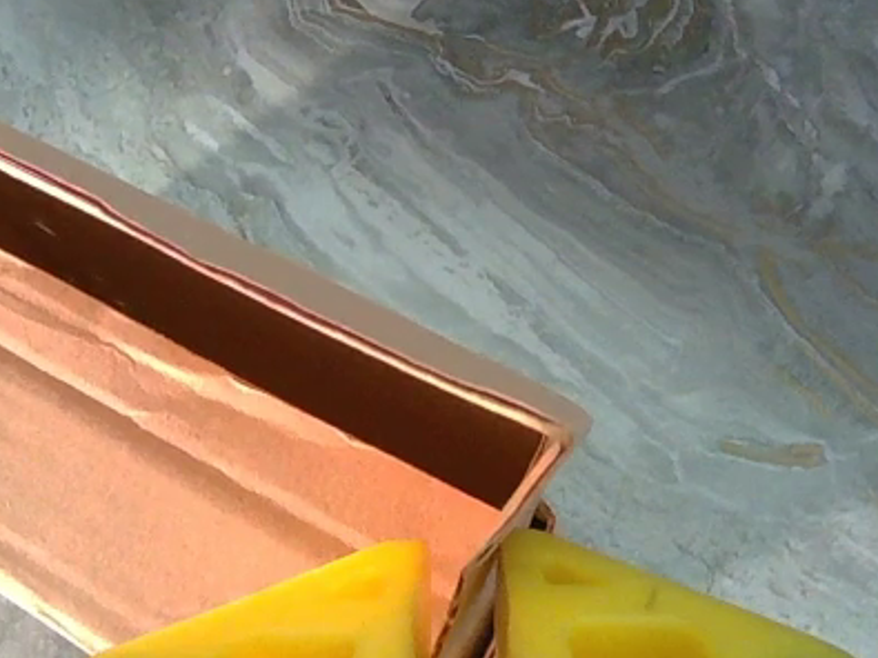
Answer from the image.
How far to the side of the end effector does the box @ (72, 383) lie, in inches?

left 2.1 inches

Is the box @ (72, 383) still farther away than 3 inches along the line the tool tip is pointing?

nope

